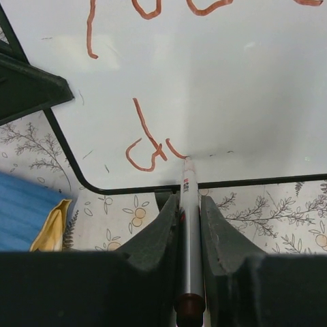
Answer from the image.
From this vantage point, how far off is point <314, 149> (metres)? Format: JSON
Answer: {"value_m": 0.196}
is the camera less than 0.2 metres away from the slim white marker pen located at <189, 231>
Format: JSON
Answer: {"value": true}
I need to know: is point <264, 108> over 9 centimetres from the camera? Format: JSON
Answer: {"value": true}
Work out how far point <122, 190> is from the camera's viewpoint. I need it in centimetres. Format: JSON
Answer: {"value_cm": 23.7}
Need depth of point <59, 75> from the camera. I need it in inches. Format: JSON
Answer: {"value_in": 7.2}
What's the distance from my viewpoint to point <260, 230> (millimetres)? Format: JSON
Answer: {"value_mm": 232}
